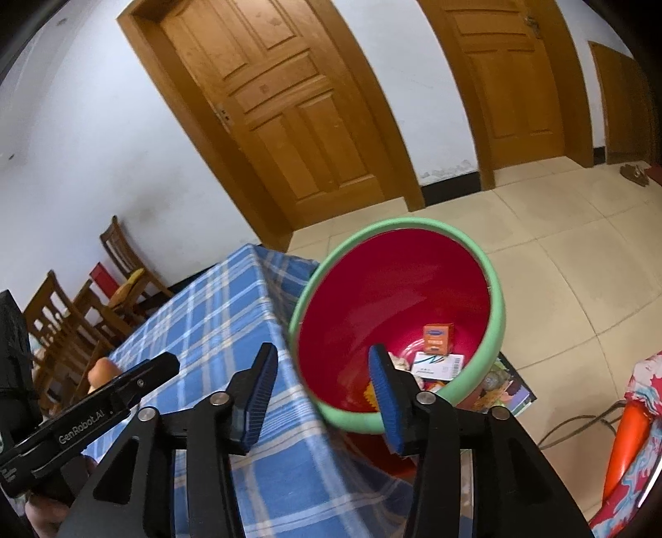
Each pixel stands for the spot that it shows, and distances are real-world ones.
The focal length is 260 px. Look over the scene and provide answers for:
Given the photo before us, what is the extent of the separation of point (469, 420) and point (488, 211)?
49.91 inches

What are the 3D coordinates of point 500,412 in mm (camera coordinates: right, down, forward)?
(59, 43, 63)

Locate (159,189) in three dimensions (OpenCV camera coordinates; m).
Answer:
(-1.050, -0.592, 1.298)

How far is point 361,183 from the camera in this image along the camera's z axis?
1.431 meters

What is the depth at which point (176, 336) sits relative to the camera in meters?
0.365

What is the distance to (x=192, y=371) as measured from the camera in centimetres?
27.9

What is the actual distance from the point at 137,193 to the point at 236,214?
30.64 inches

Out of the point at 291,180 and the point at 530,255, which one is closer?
the point at 530,255

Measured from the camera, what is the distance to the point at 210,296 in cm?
40.2

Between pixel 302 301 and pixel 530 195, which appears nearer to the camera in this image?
pixel 302 301

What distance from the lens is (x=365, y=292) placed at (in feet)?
1.220

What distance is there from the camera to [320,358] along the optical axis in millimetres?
333

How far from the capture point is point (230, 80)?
103.3cm

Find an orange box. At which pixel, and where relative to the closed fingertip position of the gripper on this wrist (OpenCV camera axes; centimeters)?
(437, 338), offset (18.4, 5.5, 25.7)

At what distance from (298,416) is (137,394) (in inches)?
4.76

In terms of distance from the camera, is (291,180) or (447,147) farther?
(291,180)

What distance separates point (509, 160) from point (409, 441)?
1726 millimetres

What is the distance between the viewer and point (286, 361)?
0.231 meters
